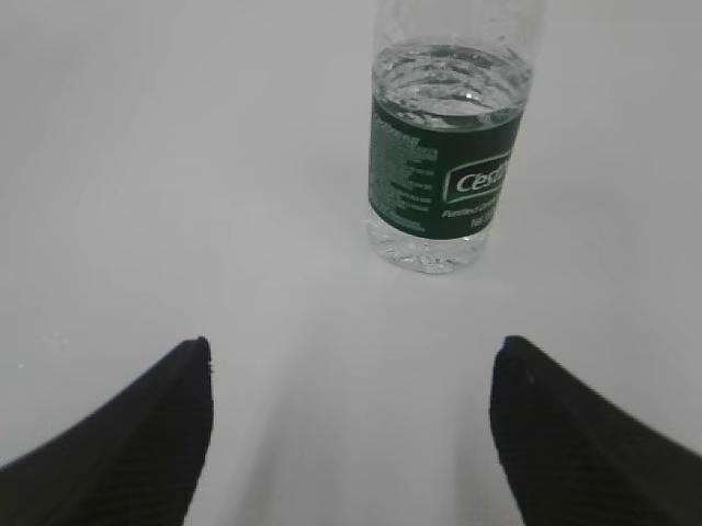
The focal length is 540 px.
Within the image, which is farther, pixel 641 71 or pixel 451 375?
pixel 641 71

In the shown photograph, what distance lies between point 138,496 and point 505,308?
0.183m

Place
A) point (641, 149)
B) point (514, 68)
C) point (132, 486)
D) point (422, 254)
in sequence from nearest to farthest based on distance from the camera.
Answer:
1. point (132, 486)
2. point (514, 68)
3. point (422, 254)
4. point (641, 149)

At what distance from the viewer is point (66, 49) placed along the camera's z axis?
40.5cm

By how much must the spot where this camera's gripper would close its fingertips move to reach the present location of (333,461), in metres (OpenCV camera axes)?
(-0.006, 0.051, 0.069)

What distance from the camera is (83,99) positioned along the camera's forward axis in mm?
358

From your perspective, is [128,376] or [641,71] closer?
[128,376]

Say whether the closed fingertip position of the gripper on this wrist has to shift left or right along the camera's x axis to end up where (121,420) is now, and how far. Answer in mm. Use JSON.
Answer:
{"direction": "left", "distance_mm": 35}

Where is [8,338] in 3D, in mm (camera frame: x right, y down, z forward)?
(-145, 40, 228)

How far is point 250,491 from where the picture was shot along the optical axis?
184 millimetres

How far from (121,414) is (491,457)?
0.471ft

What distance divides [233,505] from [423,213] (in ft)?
0.417

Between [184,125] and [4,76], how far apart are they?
153mm

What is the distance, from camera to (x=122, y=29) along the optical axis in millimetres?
429

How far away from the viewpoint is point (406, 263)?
0.812 ft

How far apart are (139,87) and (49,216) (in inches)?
5.03

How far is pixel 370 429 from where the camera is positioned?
0.198 meters

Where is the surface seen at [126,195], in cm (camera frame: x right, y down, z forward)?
(-12.2, -2.6, 29.1)

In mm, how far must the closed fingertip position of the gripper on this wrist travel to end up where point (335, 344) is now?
104

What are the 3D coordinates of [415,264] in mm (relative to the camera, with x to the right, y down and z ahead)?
(28, 10, 245)

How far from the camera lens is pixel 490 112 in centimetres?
19.0

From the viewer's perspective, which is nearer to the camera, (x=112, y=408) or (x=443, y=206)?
(x=112, y=408)

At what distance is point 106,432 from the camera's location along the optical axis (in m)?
0.080

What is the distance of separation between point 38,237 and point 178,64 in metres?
0.176

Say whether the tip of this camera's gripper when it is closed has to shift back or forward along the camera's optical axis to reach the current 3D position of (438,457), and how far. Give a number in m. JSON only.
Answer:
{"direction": "forward", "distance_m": 0.069}

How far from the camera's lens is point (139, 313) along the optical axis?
0.236 metres

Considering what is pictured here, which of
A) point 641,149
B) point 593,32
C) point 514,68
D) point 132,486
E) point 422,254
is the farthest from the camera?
point 593,32
